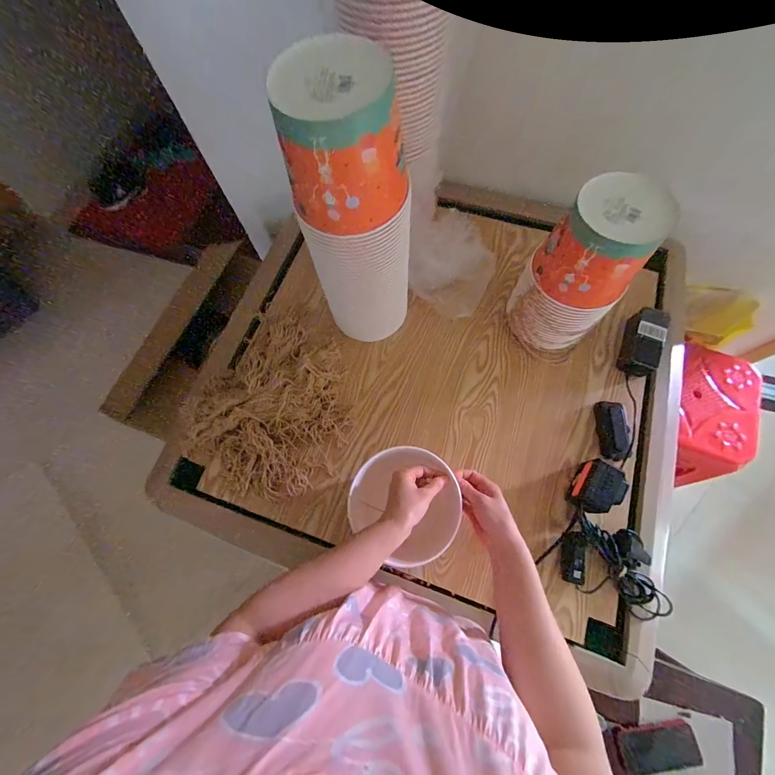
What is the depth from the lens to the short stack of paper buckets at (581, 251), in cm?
58.1
